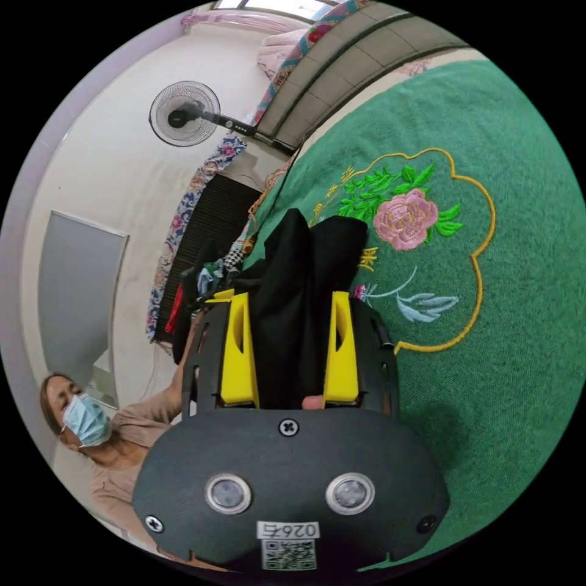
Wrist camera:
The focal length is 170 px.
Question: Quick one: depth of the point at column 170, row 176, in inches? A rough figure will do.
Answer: 38

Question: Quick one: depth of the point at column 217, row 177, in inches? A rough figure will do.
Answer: 40

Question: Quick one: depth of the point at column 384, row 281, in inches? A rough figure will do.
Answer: 5

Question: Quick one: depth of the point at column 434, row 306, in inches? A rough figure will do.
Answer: 4

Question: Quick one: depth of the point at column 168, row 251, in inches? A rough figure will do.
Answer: 40

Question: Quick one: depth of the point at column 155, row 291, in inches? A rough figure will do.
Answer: 41

